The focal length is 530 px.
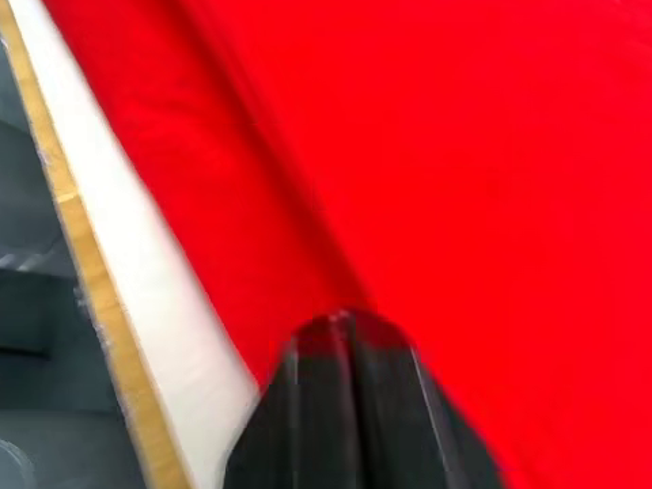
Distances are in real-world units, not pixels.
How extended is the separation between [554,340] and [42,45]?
0.166 meters

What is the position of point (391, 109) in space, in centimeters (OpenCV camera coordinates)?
(1.9, -3.8, 15.5)

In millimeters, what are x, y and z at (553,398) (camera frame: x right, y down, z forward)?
(48, 33, 111)

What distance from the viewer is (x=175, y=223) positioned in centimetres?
13.9

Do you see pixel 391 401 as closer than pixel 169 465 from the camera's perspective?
Yes

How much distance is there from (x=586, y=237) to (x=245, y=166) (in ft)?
0.298

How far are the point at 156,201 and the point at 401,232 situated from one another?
6.5cm

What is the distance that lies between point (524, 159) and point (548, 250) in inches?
1.15

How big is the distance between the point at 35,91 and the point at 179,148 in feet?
0.144

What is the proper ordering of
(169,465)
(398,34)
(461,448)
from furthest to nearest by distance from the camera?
(398,34), (169,465), (461,448)

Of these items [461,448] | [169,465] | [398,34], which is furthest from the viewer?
[398,34]

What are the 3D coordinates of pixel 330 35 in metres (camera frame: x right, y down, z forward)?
(0.001, -0.065, 0.170)

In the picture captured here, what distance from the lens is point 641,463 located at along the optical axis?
10.4 centimetres

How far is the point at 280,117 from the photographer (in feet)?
0.503

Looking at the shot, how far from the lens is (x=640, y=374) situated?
11.6cm

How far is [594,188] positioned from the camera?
0.145m

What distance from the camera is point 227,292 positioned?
0.129m

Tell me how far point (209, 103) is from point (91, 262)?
62mm

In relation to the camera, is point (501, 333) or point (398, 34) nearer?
point (501, 333)

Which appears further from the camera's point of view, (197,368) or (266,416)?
(197,368)

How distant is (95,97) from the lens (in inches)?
6.26

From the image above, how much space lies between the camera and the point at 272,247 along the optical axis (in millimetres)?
134

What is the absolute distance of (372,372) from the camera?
0.225ft
